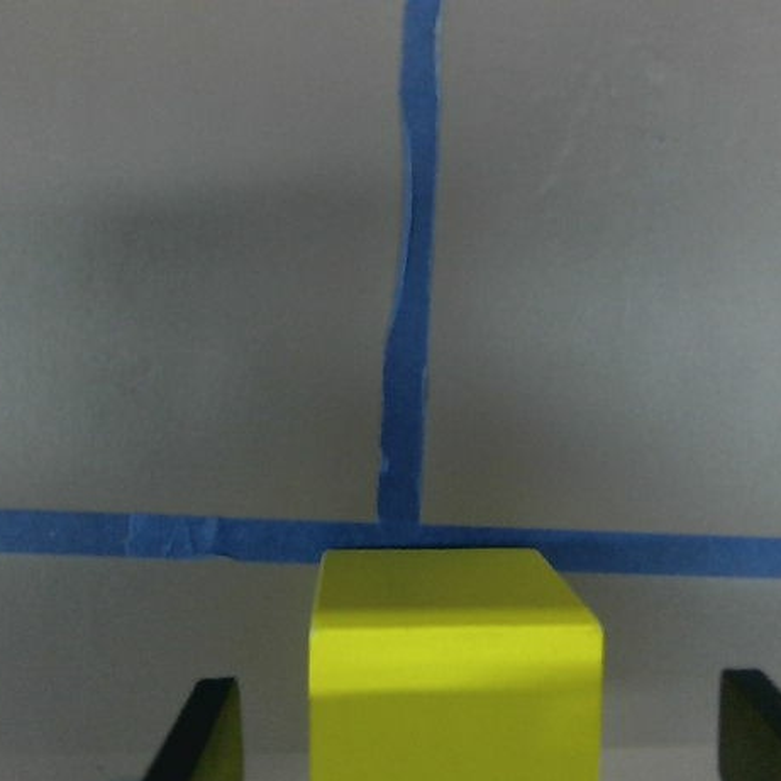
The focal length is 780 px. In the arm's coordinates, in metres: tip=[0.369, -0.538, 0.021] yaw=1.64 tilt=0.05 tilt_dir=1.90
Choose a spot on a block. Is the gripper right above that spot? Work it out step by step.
Block: pixel (451, 676)
Spot straight below the gripper: (473, 690)
Offset right in the picture ≈ -0.006 m
Offset up in the picture ≈ 0.014 m
Picture right, in the arm's axes = (cos(yaw), sin(yaw)) = (cos(1.64), sin(1.64)) = (-0.069, 0.998)
Picture up, in the arm's axes = (-sin(yaw), cos(yaw)) = (-0.998, -0.069)
Move = offset right × picture right + offset up × picture up = -0.006 × (-0.069, 0.998) + 0.014 × (-0.998, -0.069) = (-0.014, -0.007) m
Target = tip + move = (0.369, -0.538) + (-0.014, -0.007) = (0.355, -0.545) m
Length of the move = √((-0.014)² + (-0.007)²) = 0.016 m
Lined up (within 0.02 m)? 0.016 < 0.02, so yes
